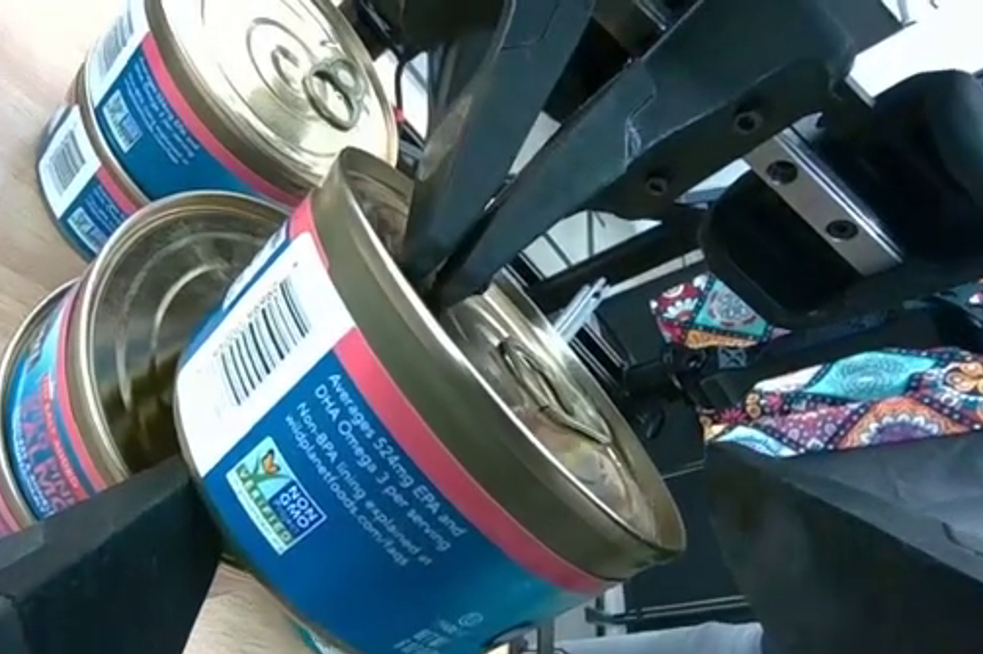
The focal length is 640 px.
> distance from camera to the blue-labelled can located at (432, 487)?
A. 1 inch
B. 2 inches
C. 3 inches
D. 4 inches
C
